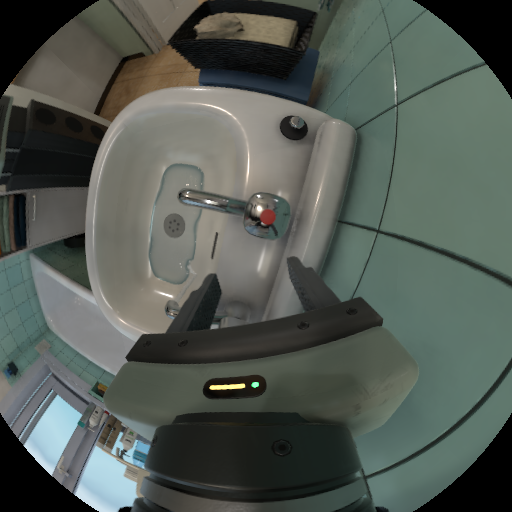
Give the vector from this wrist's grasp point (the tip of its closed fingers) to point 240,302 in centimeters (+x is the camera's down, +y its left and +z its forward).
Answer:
(5.8, 2.3, 11.5)

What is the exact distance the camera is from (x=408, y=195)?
0.10m

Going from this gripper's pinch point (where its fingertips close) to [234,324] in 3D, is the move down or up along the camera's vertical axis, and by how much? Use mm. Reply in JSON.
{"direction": "down", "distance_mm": 73}

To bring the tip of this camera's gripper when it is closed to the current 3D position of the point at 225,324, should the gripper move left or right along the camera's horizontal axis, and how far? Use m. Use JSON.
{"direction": "left", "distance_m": 0.039}

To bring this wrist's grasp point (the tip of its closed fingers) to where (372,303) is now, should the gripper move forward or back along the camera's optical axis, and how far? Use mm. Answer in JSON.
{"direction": "back", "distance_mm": 56}

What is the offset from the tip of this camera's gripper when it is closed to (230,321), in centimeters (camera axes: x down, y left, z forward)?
(7.1, 3.3, 5.5)

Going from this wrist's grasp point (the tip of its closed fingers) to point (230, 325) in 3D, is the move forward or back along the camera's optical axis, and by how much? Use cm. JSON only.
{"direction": "forward", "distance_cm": 4.7}

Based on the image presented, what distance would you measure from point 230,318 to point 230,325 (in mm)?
15

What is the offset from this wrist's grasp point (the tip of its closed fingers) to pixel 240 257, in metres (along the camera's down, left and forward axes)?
(-0.018, 0.021, 0.097)

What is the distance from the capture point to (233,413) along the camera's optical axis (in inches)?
1.19

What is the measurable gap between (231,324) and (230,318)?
0.01 meters

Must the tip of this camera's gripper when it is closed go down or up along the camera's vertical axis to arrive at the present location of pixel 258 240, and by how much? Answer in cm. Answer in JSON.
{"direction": "up", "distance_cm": 4.4}

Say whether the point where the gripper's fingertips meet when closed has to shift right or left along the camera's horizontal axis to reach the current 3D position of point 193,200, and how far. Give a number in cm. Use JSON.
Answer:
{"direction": "left", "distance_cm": 7.2}

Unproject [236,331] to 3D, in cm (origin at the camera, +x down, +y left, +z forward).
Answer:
(3.1, 0.8, 7.0)

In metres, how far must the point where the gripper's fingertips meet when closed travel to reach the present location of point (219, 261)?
0.12

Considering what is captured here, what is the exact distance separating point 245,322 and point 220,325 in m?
0.04

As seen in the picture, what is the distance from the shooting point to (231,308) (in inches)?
11.21

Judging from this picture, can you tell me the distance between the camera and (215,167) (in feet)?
1.12

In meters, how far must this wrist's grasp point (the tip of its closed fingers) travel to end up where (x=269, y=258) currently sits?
0.10

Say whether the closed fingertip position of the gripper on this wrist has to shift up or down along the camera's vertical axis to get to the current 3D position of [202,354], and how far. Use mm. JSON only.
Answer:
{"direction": "down", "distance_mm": 16}
